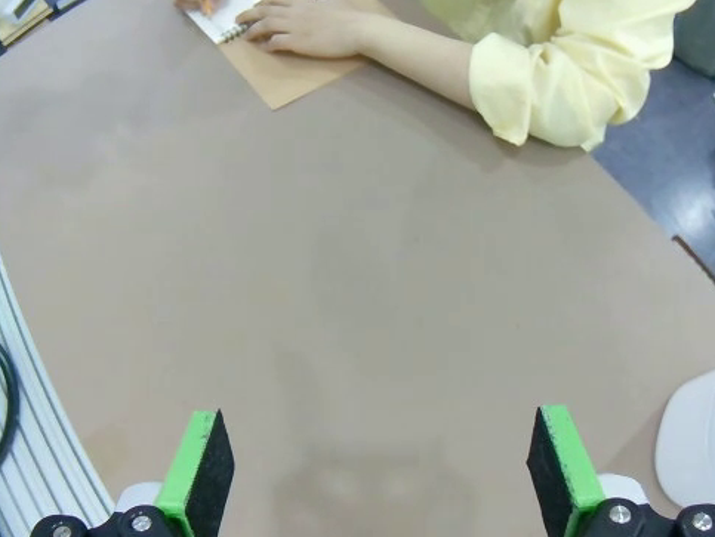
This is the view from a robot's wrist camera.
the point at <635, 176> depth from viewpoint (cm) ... 161
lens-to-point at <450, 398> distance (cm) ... 45
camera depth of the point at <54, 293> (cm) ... 49
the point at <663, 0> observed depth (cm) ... 45
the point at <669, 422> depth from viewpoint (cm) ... 42
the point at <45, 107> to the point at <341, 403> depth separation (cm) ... 14
